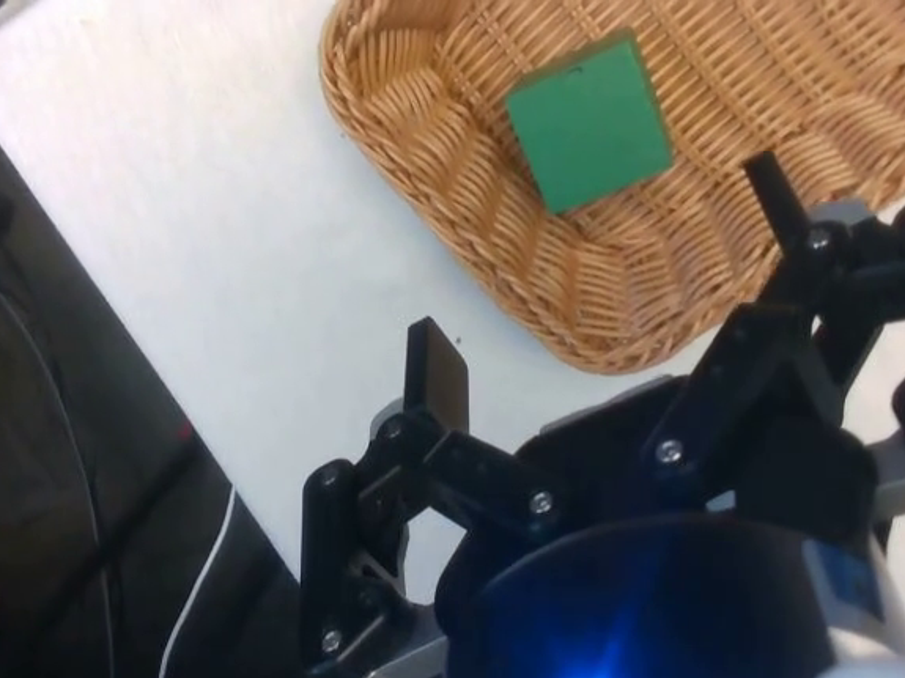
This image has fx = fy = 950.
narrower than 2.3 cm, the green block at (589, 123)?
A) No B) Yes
A) No

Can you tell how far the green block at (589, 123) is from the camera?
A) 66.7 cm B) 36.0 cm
B) 36.0 cm

